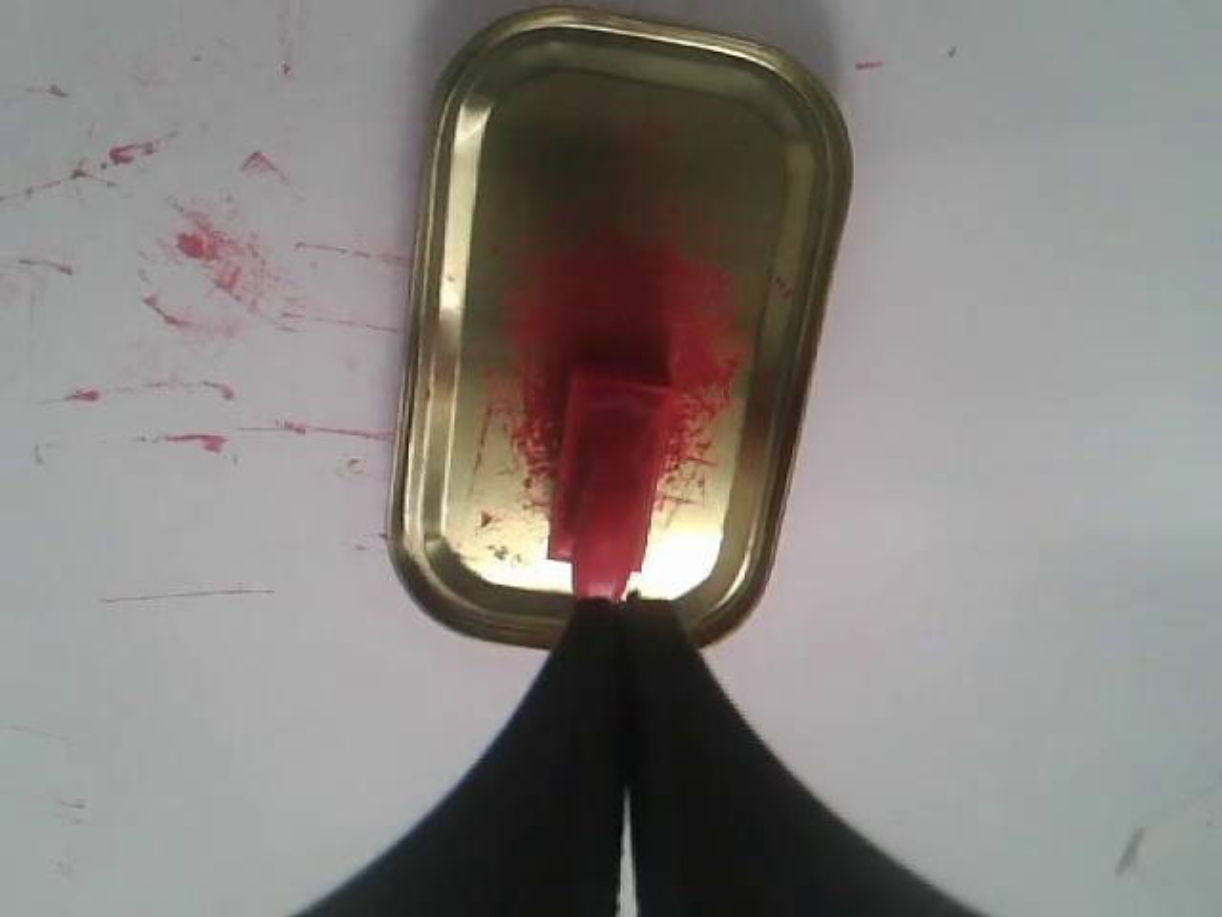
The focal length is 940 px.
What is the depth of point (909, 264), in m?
0.199
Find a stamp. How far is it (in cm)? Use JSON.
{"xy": [611, 478], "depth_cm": 19.2}
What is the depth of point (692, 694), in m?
0.090
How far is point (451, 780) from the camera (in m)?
0.229
